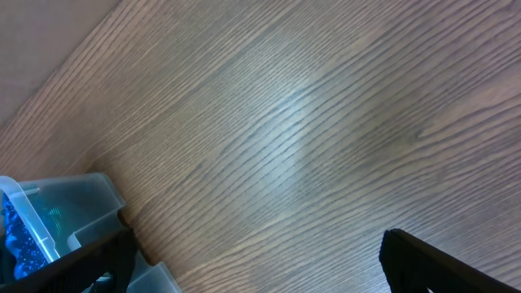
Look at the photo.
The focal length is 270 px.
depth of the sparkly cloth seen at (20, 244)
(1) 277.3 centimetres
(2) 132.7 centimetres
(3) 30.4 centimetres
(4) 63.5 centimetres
(3)
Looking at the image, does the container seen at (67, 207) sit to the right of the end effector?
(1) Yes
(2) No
(2)
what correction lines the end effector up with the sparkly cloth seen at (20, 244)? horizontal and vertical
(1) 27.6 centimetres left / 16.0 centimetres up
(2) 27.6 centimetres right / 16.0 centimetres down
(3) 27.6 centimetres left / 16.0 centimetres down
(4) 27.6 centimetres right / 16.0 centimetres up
(3)
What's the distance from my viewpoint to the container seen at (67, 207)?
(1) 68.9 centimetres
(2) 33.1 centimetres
(2)
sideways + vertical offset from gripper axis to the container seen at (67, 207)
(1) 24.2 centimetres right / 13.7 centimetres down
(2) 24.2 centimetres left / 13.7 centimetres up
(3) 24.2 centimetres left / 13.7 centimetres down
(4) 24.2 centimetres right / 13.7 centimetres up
(3)
